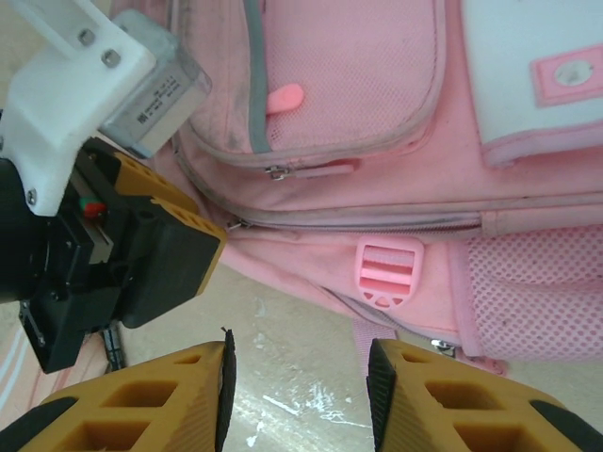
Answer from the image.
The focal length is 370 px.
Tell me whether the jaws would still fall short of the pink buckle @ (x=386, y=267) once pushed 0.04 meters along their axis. yes
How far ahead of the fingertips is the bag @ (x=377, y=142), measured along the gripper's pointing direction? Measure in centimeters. The approach depth from the fingertips to the bag @ (x=377, y=142) is about 10.5 centimeters.
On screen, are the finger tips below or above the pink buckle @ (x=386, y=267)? The finger tips appear below the pink buckle @ (x=386, y=267) in the image.
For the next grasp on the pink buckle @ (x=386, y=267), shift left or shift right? From the hand's current position, the pink buckle @ (x=386, y=267) is to the right.
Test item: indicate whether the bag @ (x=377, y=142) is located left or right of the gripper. From the hand's current position, the bag @ (x=377, y=142) is to the right.
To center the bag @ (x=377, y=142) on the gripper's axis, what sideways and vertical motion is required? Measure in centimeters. To center the bag @ (x=377, y=142) on the tool axis, the gripper moves 3.5 centimeters to the right and 2.8 centimeters up.
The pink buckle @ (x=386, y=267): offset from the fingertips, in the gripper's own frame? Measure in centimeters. The fingertips will meet the pink buckle @ (x=386, y=267) after a gripper-frame move of 4.2 centimeters to the right, 3.2 centimeters down and 8.9 centimeters forward.
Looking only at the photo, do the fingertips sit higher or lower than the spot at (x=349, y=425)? In the photo, the fingertips appear higher than the spot at (x=349, y=425).
